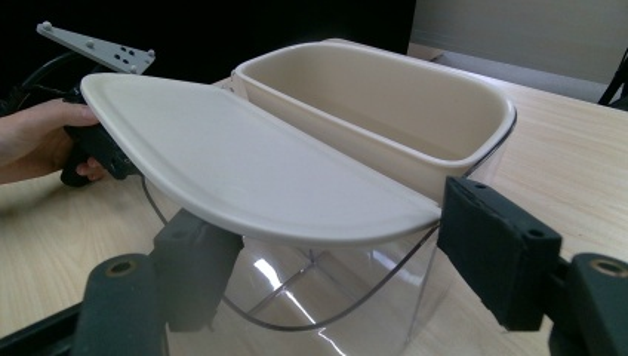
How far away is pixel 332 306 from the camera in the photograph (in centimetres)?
22.3

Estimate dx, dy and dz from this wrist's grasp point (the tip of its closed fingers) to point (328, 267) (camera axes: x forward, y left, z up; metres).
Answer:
(0.135, -0.002, -0.062)

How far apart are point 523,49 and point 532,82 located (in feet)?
0.517

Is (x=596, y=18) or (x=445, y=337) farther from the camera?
(x=596, y=18)

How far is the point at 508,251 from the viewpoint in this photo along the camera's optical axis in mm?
71

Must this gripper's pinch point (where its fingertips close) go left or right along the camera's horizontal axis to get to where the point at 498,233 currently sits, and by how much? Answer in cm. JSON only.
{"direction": "right", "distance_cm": 3.3}

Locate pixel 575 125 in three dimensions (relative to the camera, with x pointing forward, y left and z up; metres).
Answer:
(0.358, -0.294, 0.059)

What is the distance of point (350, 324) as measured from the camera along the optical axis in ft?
0.697

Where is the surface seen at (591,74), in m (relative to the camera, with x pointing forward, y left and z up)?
(1.284, -1.118, 0.412)

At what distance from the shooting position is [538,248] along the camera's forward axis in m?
0.066

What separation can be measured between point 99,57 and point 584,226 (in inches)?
16.37

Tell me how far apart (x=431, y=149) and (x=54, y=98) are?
13.14 inches

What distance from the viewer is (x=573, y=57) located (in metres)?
1.301

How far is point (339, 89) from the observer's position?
23.4 cm

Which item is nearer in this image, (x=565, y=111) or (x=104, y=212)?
(x=104, y=212)

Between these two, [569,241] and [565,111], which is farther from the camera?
[565,111]

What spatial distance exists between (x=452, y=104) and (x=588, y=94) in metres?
1.511

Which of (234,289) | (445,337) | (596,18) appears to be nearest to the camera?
(445,337)

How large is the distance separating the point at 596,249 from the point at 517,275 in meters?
0.238

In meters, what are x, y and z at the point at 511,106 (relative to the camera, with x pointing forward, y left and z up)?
(0.142, -0.088, 0.032)

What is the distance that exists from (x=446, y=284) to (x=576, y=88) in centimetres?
152.1

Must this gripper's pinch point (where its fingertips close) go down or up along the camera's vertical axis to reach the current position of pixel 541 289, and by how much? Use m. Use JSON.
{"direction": "down", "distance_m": 0.018}

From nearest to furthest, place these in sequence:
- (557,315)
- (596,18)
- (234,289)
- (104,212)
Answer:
1. (557,315)
2. (234,289)
3. (104,212)
4. (596,18)

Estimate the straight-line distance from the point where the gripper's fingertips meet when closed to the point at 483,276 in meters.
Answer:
0.050

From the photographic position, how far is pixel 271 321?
8.64 inches

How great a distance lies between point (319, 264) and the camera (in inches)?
9.82

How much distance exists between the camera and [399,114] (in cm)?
20.7
